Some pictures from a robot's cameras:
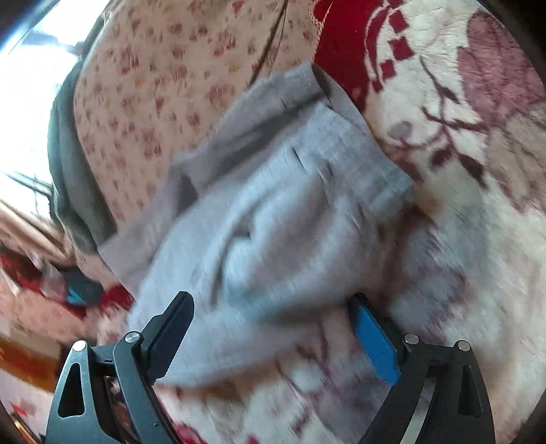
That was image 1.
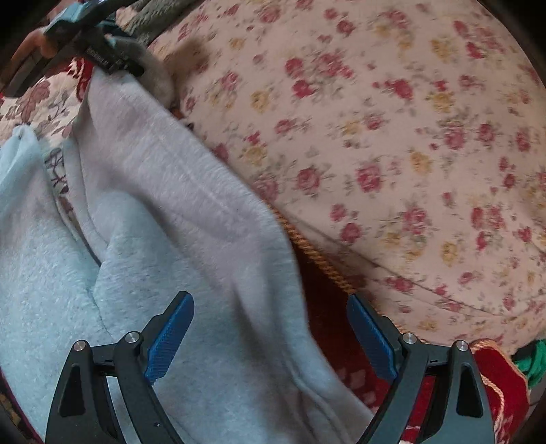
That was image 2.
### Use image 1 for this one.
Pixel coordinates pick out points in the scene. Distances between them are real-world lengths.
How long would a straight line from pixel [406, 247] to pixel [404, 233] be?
0.9 cm

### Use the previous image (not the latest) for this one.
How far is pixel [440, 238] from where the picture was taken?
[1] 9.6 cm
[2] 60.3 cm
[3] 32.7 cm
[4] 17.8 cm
[1]

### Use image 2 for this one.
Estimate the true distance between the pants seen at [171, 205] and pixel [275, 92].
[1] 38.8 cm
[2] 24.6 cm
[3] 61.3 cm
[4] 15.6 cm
[4]

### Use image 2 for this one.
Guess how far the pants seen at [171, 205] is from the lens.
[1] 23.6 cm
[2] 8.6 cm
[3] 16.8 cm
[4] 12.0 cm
[3]

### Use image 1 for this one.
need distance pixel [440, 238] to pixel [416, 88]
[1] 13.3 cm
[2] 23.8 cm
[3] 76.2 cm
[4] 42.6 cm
[1]

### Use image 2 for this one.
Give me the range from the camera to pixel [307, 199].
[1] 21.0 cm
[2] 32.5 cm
[1]

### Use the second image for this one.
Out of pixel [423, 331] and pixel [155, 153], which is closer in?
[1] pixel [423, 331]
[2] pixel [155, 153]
[2]

